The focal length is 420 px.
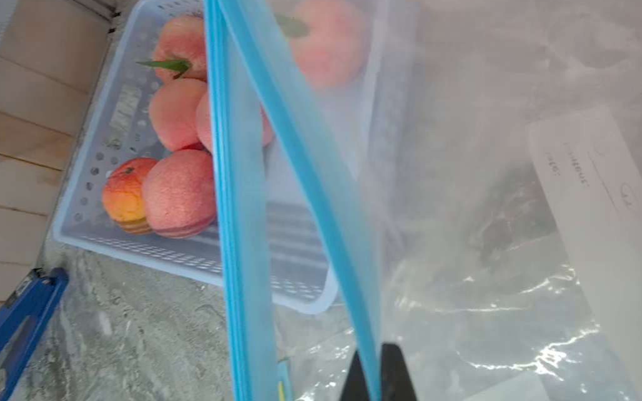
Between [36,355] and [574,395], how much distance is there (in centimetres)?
60.5

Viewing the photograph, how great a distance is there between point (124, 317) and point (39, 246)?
0.304 m

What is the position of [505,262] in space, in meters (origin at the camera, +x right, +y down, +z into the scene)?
(0.126, 0.039, 0.278)

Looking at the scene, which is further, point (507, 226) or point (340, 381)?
point (340, 381)

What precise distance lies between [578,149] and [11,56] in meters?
0.763

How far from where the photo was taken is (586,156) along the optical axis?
0.257 meters

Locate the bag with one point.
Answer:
(553, 74)

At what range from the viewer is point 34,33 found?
0.682 meters

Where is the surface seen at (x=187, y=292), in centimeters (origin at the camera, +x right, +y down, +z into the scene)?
(-12.9, 8.1, 46.3)

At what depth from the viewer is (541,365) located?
0.255m

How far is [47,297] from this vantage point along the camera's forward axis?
1.941 ft

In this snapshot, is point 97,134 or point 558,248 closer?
point 558,248

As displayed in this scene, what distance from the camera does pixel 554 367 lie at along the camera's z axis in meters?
0.251

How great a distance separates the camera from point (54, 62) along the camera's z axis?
0.706 meters

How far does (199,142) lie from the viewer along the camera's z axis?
1.443 feet

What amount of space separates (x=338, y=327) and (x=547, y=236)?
0.171m

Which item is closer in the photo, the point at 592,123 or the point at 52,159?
the point at 592,123

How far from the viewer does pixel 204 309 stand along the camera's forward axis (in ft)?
1.455

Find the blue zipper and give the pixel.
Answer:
[231, 164]
